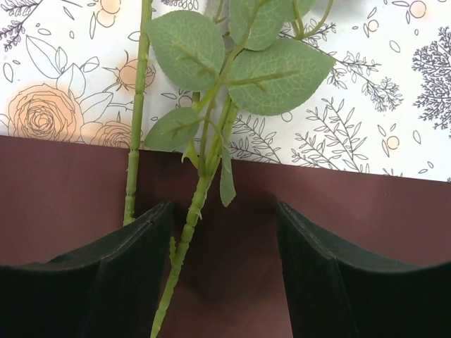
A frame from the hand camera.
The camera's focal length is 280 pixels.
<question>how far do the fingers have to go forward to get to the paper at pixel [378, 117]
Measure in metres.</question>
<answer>0.040 m.</answer>
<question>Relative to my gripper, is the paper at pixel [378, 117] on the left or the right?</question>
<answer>Right.</answer>
